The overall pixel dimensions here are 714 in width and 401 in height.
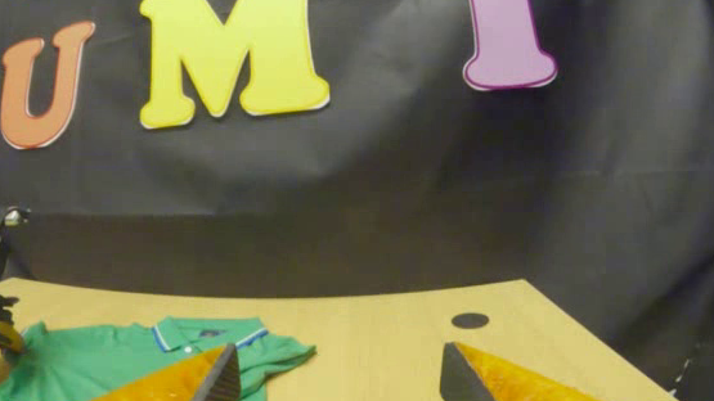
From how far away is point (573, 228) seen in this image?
60.5 centimetres

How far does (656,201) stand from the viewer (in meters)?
0.546

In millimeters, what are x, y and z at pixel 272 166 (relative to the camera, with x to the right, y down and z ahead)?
(-132, -59, 629)

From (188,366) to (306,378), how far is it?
34.8cm

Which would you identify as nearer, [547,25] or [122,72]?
[547,25]

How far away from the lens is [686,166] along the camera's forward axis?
51.6 centimetres

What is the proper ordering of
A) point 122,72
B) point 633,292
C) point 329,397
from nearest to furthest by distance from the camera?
point 329,397
point 633,292
point 122,72

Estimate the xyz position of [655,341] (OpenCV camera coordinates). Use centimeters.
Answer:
(55.4, 30.9, 57.6)

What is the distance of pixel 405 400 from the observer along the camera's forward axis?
1.235 ft

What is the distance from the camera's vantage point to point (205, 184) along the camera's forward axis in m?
0.641

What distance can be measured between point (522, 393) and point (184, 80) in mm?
708

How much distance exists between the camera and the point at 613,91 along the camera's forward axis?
541 mm

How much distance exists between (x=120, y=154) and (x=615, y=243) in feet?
2.869

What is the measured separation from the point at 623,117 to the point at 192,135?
27.82 inches

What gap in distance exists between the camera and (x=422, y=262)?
67.1cm

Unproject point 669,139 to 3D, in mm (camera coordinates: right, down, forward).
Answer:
(509, -100, 521)

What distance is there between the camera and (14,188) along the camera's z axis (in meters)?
0.674

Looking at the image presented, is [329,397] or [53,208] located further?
[53,208]

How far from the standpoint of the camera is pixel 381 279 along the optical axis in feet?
2.241

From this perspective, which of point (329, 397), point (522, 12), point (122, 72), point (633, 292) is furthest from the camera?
point (122, 72)

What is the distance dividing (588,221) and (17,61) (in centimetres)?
125.1

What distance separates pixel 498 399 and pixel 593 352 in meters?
0.406
